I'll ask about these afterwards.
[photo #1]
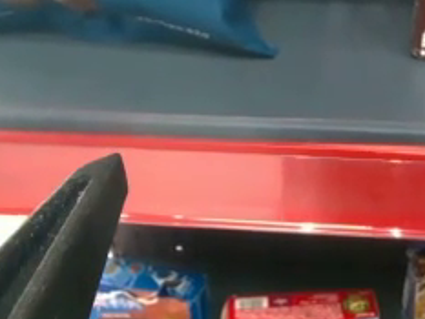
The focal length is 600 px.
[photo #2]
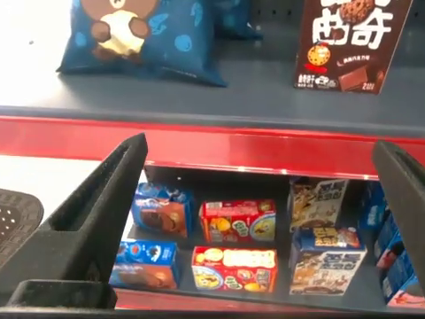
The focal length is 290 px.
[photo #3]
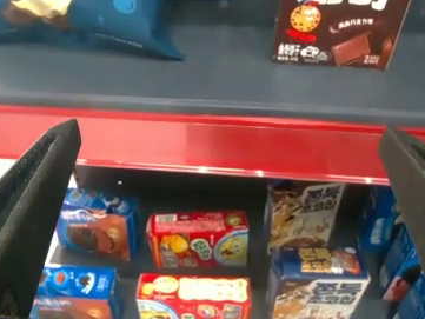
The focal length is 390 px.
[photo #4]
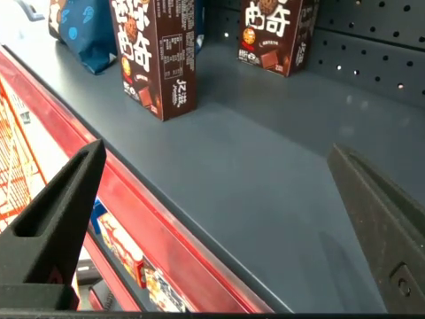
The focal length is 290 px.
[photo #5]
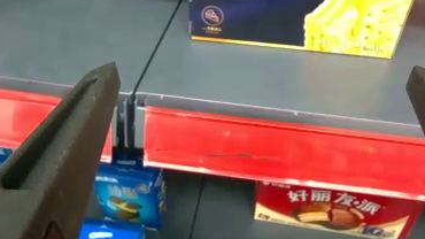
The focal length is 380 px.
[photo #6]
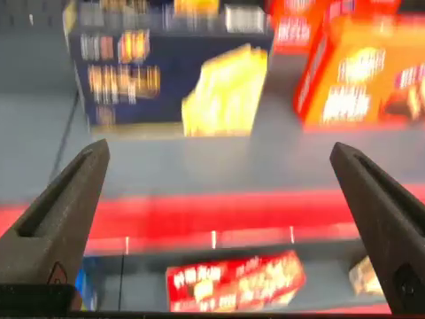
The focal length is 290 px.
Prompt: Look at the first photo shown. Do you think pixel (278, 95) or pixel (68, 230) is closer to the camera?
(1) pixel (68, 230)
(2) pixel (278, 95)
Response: (1)

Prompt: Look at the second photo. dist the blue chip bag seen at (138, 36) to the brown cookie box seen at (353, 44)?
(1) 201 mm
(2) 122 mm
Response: (1)

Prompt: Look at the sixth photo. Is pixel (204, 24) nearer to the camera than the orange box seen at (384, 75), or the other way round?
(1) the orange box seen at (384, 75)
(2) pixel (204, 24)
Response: (2)

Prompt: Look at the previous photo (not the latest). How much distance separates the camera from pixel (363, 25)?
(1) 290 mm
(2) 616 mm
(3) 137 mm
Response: (1)

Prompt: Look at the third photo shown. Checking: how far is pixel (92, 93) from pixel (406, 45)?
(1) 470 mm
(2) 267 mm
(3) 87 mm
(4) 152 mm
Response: (2)

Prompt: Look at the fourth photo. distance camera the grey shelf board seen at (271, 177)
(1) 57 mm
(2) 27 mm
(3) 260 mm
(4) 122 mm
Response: (3)

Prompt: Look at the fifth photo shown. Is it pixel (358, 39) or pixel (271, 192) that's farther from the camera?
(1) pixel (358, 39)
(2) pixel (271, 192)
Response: (2)

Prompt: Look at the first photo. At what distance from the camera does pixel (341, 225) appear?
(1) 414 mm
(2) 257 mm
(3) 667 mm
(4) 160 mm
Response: (2)

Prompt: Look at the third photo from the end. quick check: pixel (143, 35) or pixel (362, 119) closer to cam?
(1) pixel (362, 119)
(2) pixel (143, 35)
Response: (2)

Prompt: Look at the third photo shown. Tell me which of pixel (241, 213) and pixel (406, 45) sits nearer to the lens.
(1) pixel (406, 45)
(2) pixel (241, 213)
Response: (1)

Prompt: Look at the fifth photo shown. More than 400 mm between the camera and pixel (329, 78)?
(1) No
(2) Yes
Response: (1)

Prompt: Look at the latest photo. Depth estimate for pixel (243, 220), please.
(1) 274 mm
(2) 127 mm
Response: (1)

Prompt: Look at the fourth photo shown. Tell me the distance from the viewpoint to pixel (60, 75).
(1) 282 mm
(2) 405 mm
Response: (2)

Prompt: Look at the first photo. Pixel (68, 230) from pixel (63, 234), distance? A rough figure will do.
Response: 1 mm

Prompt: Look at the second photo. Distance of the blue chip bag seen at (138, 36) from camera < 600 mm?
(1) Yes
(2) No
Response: (1)

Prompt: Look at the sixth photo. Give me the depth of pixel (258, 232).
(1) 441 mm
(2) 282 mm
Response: (2)

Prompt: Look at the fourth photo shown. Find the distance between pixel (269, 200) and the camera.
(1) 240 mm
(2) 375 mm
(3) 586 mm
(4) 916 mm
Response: (1)

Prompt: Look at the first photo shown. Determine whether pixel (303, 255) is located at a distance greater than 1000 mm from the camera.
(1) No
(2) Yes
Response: (1)

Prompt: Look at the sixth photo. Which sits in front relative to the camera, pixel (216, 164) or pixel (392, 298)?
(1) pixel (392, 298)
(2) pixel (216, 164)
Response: (1)

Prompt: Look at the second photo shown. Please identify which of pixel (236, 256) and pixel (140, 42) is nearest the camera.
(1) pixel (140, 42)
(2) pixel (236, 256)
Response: (1)

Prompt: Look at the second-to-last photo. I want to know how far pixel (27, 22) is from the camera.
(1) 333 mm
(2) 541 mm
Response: (1)

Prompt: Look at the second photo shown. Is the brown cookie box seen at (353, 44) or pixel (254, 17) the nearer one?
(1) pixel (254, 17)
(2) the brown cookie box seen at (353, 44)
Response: (2)

